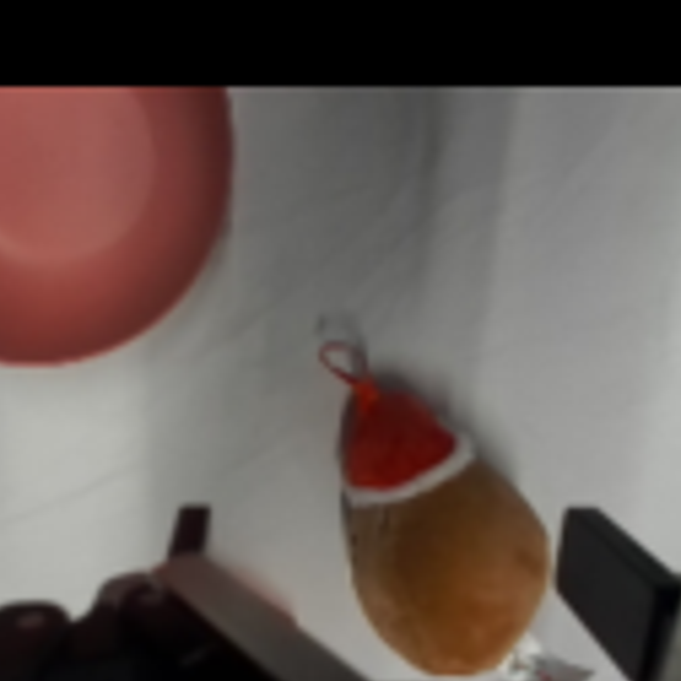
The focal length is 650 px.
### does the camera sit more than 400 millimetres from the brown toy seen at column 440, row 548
No.

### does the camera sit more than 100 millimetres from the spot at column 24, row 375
Yes.

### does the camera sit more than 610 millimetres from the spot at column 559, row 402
No.

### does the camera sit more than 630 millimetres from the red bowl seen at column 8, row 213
No.

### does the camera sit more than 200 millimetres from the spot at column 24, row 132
Yes.

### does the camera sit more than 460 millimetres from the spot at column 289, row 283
No.

